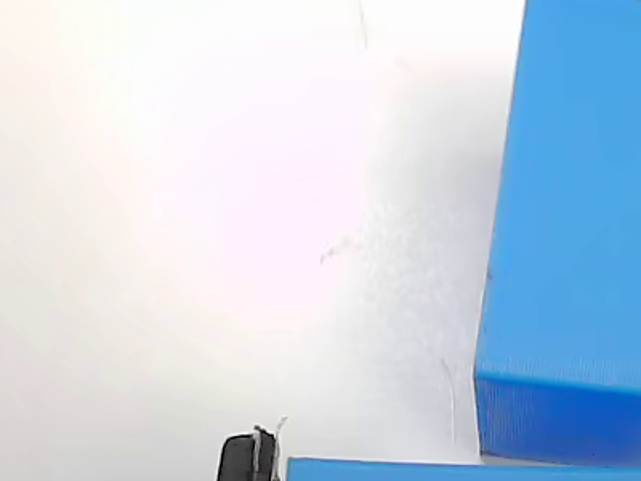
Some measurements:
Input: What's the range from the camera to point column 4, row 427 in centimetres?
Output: 17.6 centimeters
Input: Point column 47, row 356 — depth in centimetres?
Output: 18.0 centimeters
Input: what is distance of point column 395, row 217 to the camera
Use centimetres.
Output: 18.2 centimeters
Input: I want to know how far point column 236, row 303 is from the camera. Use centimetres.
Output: 17.9 centimeters
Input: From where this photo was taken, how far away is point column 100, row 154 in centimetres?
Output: 19.3 centimeters
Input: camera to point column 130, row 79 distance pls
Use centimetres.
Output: 19.8 centimeters
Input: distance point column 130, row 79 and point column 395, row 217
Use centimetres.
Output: 5.6 centimeters
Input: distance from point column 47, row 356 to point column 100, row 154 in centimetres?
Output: 3.8 centimeters
